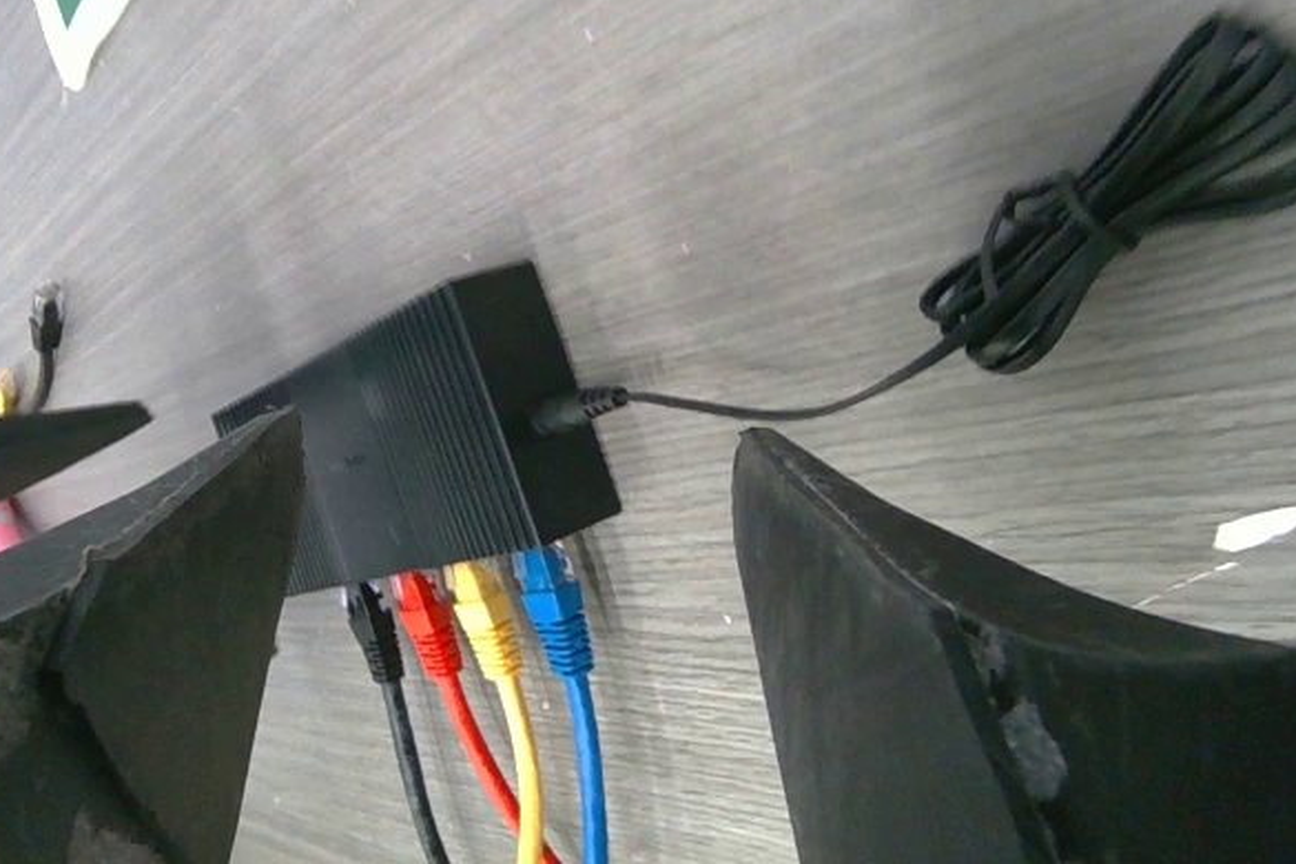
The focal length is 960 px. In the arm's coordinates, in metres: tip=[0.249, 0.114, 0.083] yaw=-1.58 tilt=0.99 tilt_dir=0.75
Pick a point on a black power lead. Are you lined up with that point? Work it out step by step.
Black power lead: at (1235, 142)
Where the gripper would land if it went straight down: (763, 363)
Error right in the picture ~ 0.076 m
Error up in the picture ~ 0.048 m
Picture right, in the arm's axes = (cos(yaw), sin(yaw)) = (cos(-1.58), sin(-1.58)) = (-0.009, -1.000)
Picture up, in the arm's axes = (-sin(yaw), cos(yaw)) = (1.000, -0.009)
Move = error right * picture right + error up * picture up = 0.076 * (-0.009, -1.000) + 0.048 * (1.000, -0.009) = (0.047, -0.076) m
New position = tip + move = (0.249, 0.114) + (0.047, -0.076) = (0.296, 0.038) m
Length of the move = sqrt(0.047**2 + (-0.076)**2) = 0.089 m
Lined up (within 0.02 m)? 0.089 >= 0.02, so no
